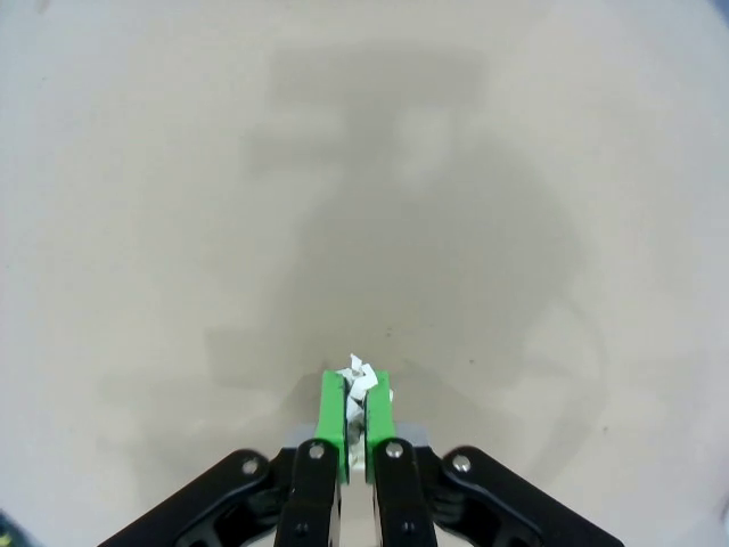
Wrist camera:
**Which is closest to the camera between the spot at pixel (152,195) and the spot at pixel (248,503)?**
the spot at pixel (248,503)

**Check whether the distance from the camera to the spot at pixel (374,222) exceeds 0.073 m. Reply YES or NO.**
YES

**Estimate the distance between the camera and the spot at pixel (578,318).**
0.16 m

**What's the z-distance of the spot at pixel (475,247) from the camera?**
0.15 m

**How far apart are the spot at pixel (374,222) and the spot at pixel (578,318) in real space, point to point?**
0.10 m

